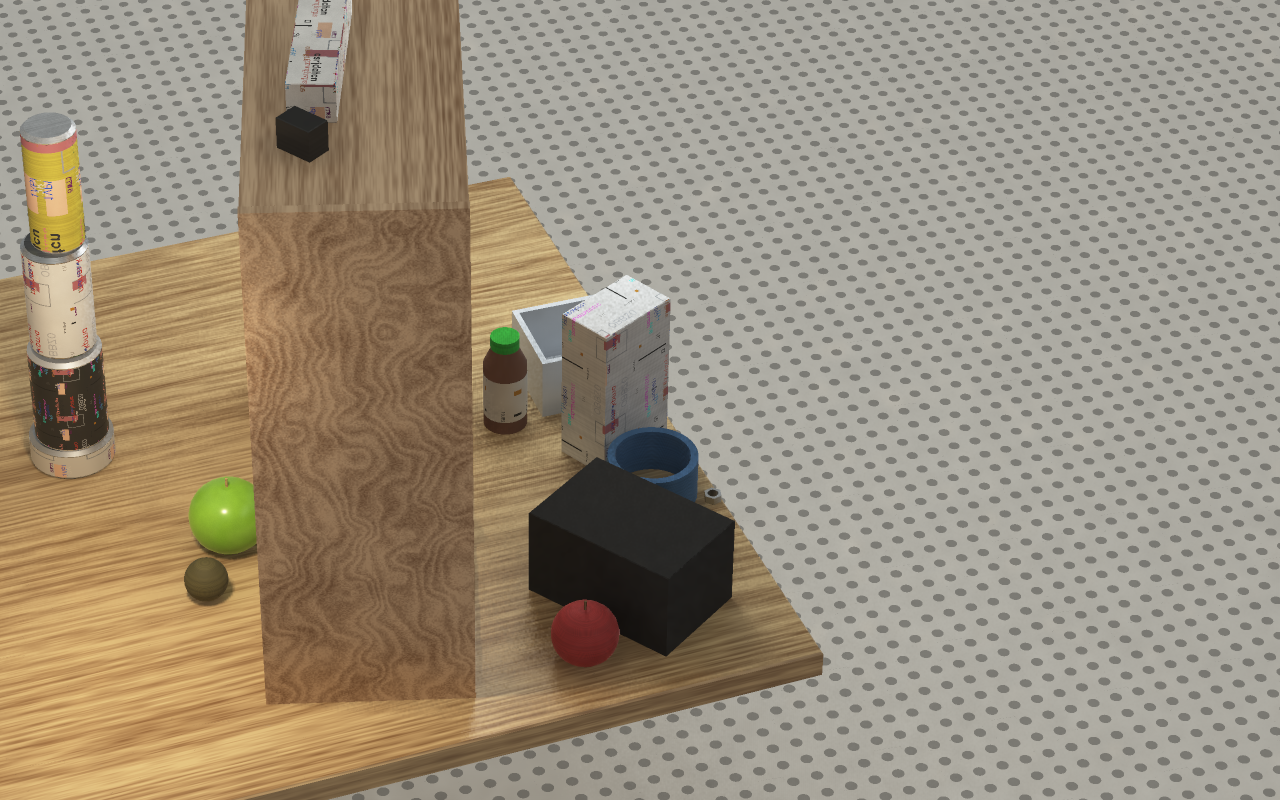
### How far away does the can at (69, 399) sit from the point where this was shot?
The camera depth at the can at (69, 399) is 360 cm.

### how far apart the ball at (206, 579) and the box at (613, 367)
Straight-line distance, the ball at (206, 579) to the box at (613, 367): 46 cm.

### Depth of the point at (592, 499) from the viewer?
Along the camera's viewing axis, the point at (592, 499) is 350 cm out.

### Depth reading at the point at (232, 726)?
Seen from the camera, the point at (232, 726) lies at a depth of 337 cm.

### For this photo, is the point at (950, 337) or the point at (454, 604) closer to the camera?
When the point at (950, 337) and the point at (454, 604) are compared by distance to the camera, the closer is the point at (454, 604).

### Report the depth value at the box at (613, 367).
In camera coordinates, the box at (613, 367) has a depth of 361 cm.

